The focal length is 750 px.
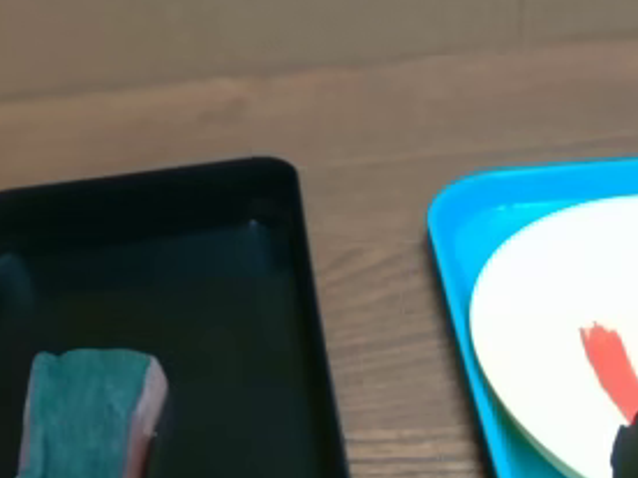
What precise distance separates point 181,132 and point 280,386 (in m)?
0.27

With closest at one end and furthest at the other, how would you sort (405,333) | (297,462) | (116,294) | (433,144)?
(297,462)
(405,333)
(116,294)
(433,144)

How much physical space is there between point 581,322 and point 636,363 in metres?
0.03

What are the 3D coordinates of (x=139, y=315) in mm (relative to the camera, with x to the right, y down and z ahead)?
(-90, 38, 372)

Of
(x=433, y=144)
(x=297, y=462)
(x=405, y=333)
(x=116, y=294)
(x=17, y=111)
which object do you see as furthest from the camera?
(x=17, y=111)

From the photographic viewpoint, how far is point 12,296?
1.278ft

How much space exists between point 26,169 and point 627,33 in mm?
476

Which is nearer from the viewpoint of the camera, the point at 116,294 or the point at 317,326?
the point at 317,326

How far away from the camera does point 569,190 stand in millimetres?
417

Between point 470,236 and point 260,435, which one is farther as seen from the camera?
point 470,236

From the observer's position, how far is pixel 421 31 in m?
0.61

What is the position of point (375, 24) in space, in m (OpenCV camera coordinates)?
(0.045, -0.175, 0.605)

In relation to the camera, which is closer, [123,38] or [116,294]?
[116,294]

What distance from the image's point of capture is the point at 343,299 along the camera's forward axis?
37.4 cm

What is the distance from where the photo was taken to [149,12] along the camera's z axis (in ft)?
1.95

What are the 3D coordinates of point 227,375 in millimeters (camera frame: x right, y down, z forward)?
(-41, 60, 334)

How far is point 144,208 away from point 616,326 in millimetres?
241

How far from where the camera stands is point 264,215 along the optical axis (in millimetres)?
419

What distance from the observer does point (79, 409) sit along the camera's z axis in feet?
0.93

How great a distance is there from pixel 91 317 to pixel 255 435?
0.383 feet

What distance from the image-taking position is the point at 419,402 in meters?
0.32

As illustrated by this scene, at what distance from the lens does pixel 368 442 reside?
30.3 cm

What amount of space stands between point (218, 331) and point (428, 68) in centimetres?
32.1
